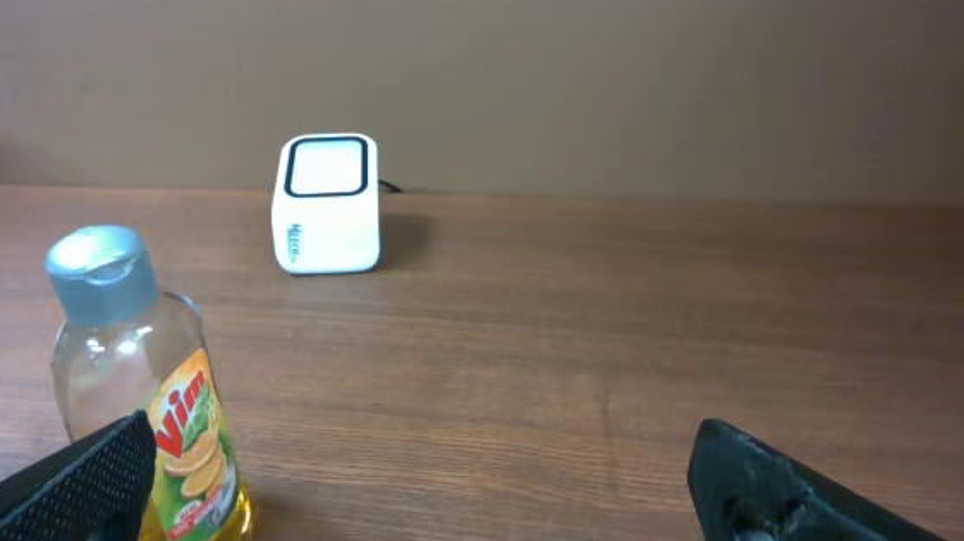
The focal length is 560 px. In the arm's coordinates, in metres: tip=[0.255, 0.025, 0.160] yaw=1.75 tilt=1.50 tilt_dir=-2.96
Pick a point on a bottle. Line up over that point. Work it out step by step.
Bottle: at (131, 361)
Where the gripper would land: below the image
Offset right in the image ≈ -0.104 m
Offset up in the image ≈ 0.086 m
Image right, in the arm's axes = (cos(yaw), sin(yaw)) = (cos(1.75), sin(1.75)) = (-0.178, 0.984)
Image up, in the arm's axes = (-sin(yaw), cos(yaw)) = (-0.984, -0.178)
Move = offset right · image right + offset up · image up = -0.104 · (-0.178, 0.984) + 0.086 · (-0.984, -0.178) = (-0.066, -0.118) m
Goal = tip + move = (0.255, 0.025) + (-0.066, -0.118) = (0.189, -0.093) m
Length of the move = √((-0.066)² + (-0.118)²) = 0.135 m
Lined up before moving (within 0.02 m)? 0.135 ≥ 0.02, so no
